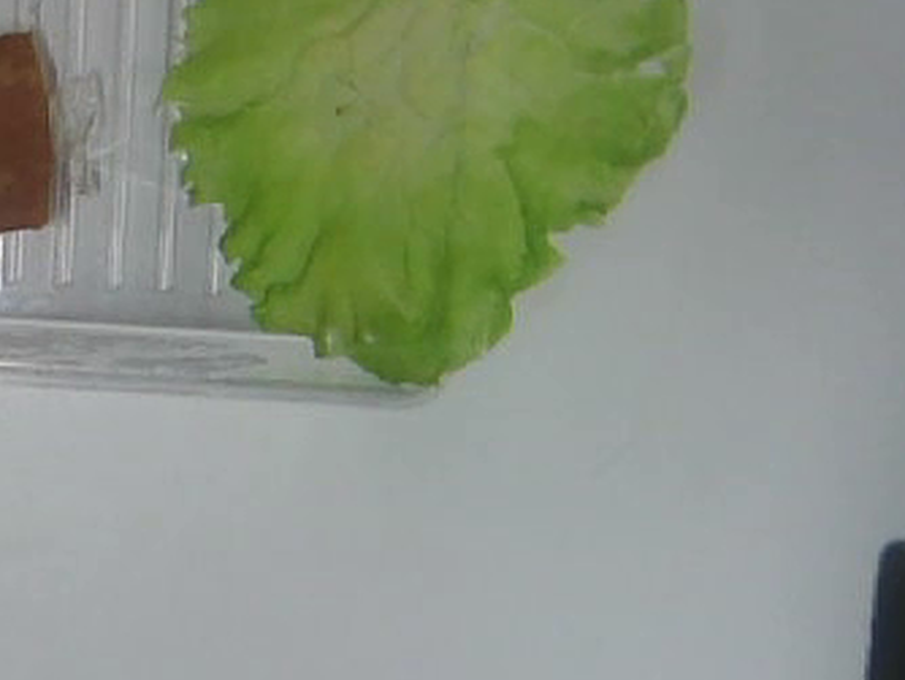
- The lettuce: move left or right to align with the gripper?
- Left.
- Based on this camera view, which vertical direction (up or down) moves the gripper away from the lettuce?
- Down.
